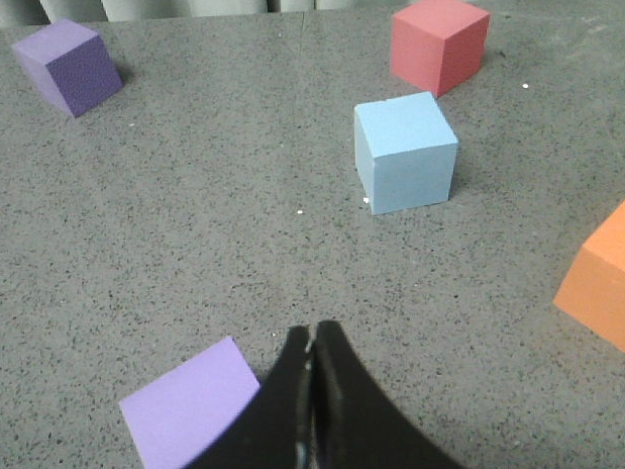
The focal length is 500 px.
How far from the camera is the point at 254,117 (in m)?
0.466

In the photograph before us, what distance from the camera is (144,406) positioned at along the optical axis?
24.2 centimetres

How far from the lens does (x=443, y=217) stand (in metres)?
0.374

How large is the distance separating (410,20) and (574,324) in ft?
0.941

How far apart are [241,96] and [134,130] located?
0.107 metres

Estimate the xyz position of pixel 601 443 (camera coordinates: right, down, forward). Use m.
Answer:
(0.154, 0.111, 0.269)

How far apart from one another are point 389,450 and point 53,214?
1.336 ft

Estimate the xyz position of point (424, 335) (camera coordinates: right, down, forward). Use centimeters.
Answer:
(7.1, 6.3, 31.6)

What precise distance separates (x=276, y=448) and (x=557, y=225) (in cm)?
34.5

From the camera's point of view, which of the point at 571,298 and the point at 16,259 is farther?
the point at 16,259

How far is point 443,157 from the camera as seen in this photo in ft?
1.137

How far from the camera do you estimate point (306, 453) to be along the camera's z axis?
0.073 m

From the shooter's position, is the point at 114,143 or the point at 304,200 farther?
the point at 114,143

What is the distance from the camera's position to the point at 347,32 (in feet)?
1.792

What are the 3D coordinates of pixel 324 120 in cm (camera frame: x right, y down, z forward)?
(1.1, -10.5, 45.6)

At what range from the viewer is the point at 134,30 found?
583 mm

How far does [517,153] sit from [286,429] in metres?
0.389

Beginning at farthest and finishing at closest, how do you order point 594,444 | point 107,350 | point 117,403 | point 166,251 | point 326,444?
1. point 166,251
2. point 107,350
3. point 117,403
4. point 594,444
5. point 326,444

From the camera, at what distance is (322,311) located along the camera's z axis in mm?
332

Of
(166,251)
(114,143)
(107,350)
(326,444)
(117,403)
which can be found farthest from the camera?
(114,143)

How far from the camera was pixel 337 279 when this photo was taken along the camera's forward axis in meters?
0.347

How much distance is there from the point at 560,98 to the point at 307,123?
229 mm
